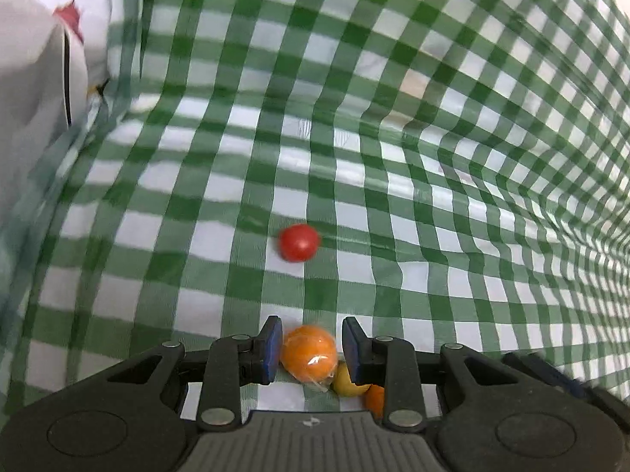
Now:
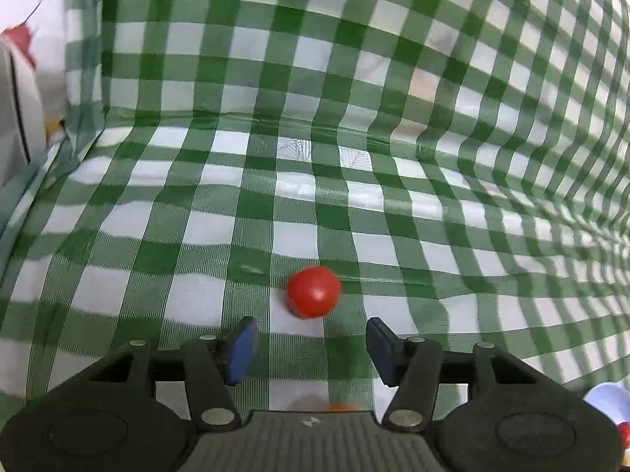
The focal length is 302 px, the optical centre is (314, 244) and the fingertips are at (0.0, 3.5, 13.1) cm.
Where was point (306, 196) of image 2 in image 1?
[302, 169]
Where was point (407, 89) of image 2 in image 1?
[399, 85]
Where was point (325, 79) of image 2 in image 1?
[329, 71]
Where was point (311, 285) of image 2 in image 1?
[298, 238]
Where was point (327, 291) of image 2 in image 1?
[310, 243]
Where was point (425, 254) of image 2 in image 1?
[393, 225]
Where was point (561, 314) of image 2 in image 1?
[508, 294]
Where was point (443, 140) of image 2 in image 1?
[427, 131]
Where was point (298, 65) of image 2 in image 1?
[307, 57]
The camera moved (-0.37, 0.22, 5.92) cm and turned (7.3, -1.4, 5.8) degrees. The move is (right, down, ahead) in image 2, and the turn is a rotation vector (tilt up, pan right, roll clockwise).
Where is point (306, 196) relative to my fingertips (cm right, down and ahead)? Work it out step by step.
In image 1: (302, 169)
Lens distortion: too large to triangulate
Depth ~ 22.1 cm
Right of the camera = (x - centre x) * depth / focal length = (306 - 314) * 22.1 / 302 = -0.6 cm
Down from the camera = (y - centre y) * depth / focal length = (196 - 244) * 22.1 / 302 = -3.5 cm
From the fingertips = (right, down, depth) - fingertips = (-0.6, -3.5, 22.1) - (0.0, 3.5, 13.1) = (-0.6, -7.0, 9.0) cm
Would closing now pinch that exact spot? no
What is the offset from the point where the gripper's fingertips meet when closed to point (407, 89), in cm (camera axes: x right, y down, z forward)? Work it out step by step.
In image 1: (399, 85)
Lens distortion: too large to triangulate
Depth ~ 25.1 cm
Right of the camera ~ 8.8 cm
Down from the camera ~ -14.8 cm
From the fingertips = (right, down, depth) - fingertips = (8.8, -14.8, 25.1) - (0.0, 3.5, 13.1) = (8.8, -18.3, 12.0) cm
Would closing now pinch that exact spot? no
